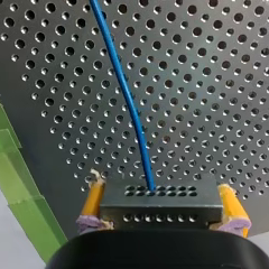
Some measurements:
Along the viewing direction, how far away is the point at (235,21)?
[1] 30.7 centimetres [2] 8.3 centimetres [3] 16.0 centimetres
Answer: 1
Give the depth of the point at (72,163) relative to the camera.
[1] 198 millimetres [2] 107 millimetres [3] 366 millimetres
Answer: 3
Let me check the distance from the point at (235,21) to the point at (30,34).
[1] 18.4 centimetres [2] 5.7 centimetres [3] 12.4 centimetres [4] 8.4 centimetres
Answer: 1
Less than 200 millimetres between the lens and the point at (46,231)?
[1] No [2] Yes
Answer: 1
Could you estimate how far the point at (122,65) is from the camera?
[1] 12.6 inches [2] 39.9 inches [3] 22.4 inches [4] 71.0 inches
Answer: 1
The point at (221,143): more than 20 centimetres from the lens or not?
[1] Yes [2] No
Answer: 1
